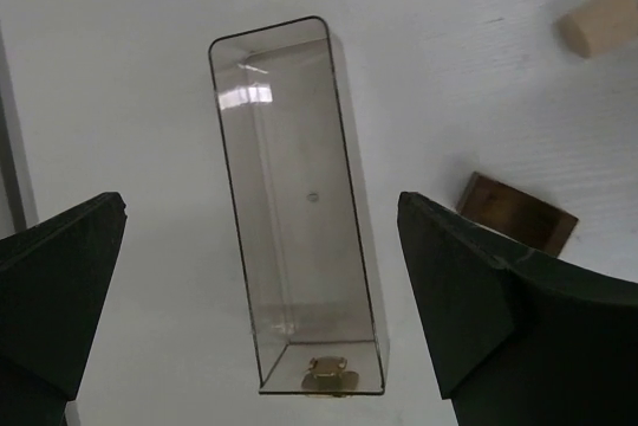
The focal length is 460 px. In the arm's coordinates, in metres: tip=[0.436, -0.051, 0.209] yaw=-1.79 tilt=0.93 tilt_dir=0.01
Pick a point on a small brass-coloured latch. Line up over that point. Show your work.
Small brass-coloured latch: pixel (327, 373)
Where the gripper would land: (344, 174)
Gap right in the image ≈ -0.008 m
Gap up in the image ≈ -0.130 m
Image right, in the arm's axes = (cos(yaw), sin(yaw)) = (cos(-1.79), sin(-1.79)) = (-0.217, -0.976)
Image up, in the arm's axes = (-sin(yaw), cos(yaw)) = (0.976, -0.217)
Move = gap right × image right + gap up × image up = -0.008 × (-0.217, -0.976) + (-0.130) × (0.976, -0.217) = (-0.125, 0.036) m
New position = tip + move = (0.436, -0.051) + (-0.125, 0.036) = (0.311, -0.015) m
Length of the move = √((-0.125)² + 0.036²) = 0.130 m
Lined up to begin with (within 0.02 m)? 0.130 ≥ 0.02, so no
